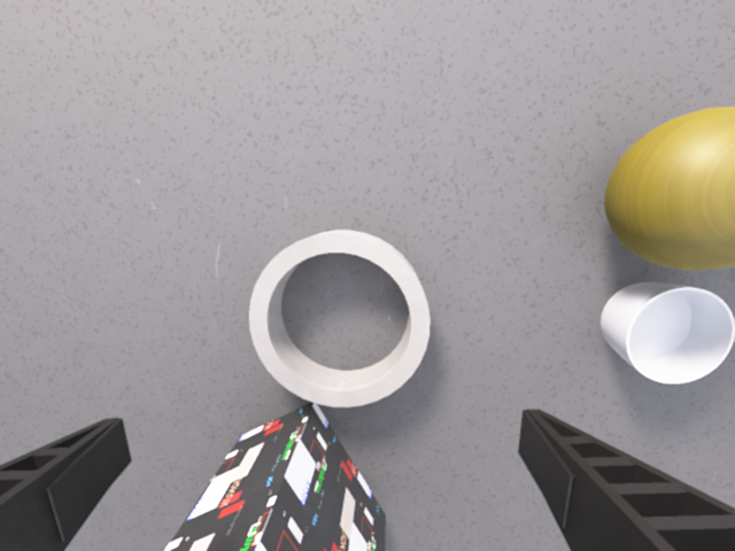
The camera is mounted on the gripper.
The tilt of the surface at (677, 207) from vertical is 40°.
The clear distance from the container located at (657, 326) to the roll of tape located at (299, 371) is 9.5 centimetres.
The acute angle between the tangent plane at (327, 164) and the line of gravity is 90°.
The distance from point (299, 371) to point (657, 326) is 19.7 centimetres.
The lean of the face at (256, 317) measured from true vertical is 90°.
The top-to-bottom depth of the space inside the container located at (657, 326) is 2.0 centimetres.
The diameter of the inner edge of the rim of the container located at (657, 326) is 4.7 centimetres.
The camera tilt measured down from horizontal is 78°.
